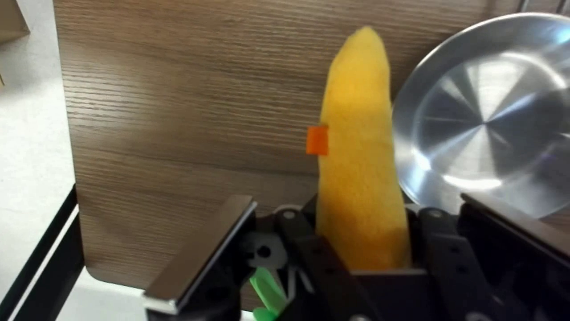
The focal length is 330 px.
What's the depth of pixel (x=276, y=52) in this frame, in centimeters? Looks like 23.8 cm.
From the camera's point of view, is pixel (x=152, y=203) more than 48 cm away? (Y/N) N
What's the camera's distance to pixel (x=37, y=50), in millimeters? 1030 mm from the camera.
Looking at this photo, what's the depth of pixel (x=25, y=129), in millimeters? Around 1144 mm.
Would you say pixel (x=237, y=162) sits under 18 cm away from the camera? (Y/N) N
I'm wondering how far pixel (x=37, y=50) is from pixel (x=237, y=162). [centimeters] 111.5 cm or so.
